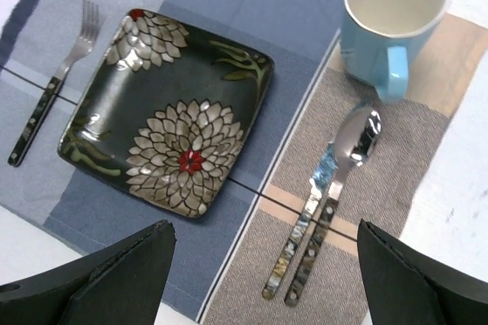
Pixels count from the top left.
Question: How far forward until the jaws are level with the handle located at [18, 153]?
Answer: 20.2 cm

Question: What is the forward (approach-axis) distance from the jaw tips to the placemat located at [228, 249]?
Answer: 9.6 cm

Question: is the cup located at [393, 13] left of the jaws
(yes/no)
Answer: no

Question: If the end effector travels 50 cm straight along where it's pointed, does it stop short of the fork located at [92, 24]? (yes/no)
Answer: no

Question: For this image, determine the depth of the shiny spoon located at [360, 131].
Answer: 35.7 cm

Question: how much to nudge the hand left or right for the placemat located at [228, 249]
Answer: left: 4.8 cm

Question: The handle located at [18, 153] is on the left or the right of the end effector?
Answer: left

